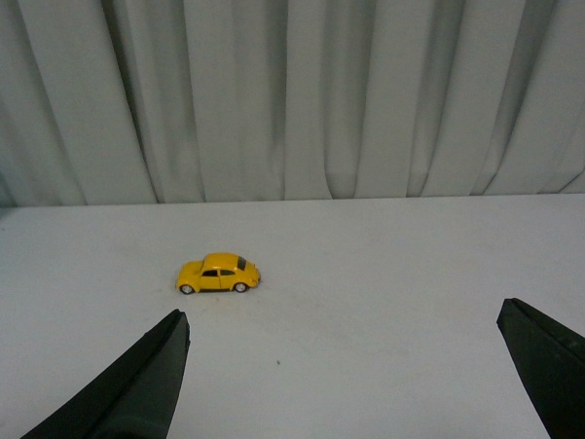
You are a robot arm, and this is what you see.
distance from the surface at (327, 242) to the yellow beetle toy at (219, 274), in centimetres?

My estimate is 22.1 cm.

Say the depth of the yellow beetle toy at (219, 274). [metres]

About 0.473 m from the camera.

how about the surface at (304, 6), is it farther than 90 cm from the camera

no

